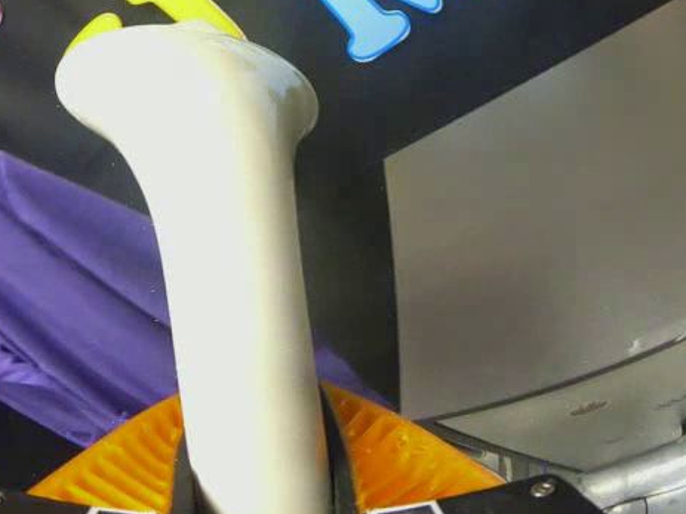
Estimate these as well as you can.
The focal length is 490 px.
Question: depth check: the spot at [224, 254] beyond point [60, 257]? Format: JSON
Answer: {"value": false}

Question: Where along the depth axis is point [129, 245], counting from the camera? In cm, please. Format: JSON
Answer: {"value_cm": 29.6}

Question: How far does the spot at [224, 254] sit from point [547, 212]? In cm, please. Format: JSON
Answer: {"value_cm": 30.1}

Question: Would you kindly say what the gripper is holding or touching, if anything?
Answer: The gripper is holding a smooth, cream-white object with a long body and a flared end.

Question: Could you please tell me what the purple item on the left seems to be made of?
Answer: Fabric or cloth

Question: From the viewpoint of this shot, is point [547, 212] under 40 cm away? Format: JSON
Answer: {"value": true}

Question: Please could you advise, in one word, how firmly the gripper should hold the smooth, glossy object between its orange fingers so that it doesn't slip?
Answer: Securely

